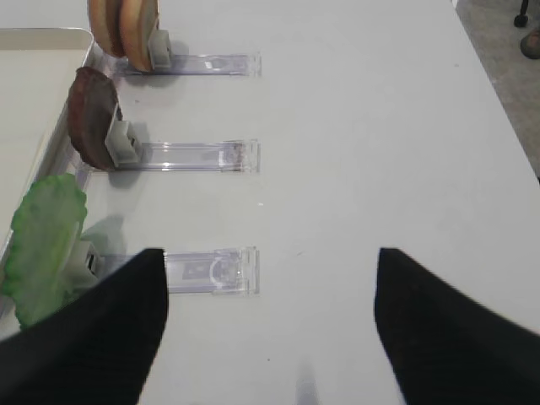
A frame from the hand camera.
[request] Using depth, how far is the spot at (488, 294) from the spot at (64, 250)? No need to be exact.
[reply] 307 mm
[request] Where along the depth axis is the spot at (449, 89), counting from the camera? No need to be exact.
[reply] 469 mm
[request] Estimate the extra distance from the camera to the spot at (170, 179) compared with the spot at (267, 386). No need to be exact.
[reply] 98 mm
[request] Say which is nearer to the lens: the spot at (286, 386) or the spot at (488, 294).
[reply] the spot at (286, 386)
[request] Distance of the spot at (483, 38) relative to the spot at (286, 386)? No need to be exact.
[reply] 1924 mm
